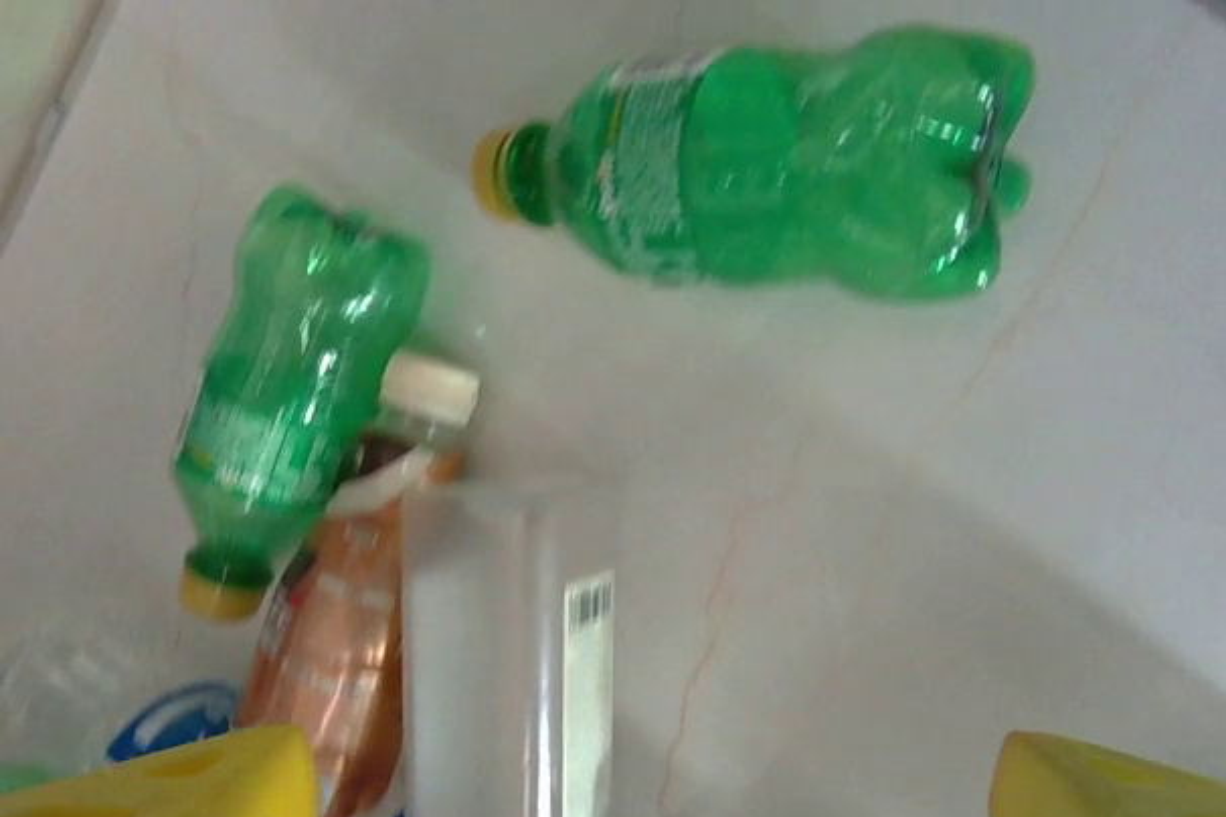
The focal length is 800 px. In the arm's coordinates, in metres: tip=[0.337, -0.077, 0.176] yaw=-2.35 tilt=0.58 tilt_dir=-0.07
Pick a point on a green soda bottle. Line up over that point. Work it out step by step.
Green soda bottle: pixel (852, 166)
Where the gripper would land: (860, 580)
Offset right in the image ~ 0.006 m
Offset up in the image ~ 0.102 m
Image right, in the arm's axes = (cos(yaw), sin(yaw)) = (cos(-2.35), sin(-2.35)) = (-0.703, -0.711)
Image up, in the arm's axes = (-sin(yaw), cos(yaw)) = (0.711, -0.703)
Move = offset right * image right + offset up * image up = 0.006 * (-0.703, -0.711) + 0.102 * (0.711, -0.703) = (0.068, -0.076) m
Goal = tip + move = (0.337, -0.077) + (0.068, -0.076) = (0.405, -0.153) m
Length of the move = sqrt(0.068**2 + (-0.076)**2) = 0.102 m
Already lined up (within 0.02 m)? 0.102 >= 0.02, so no
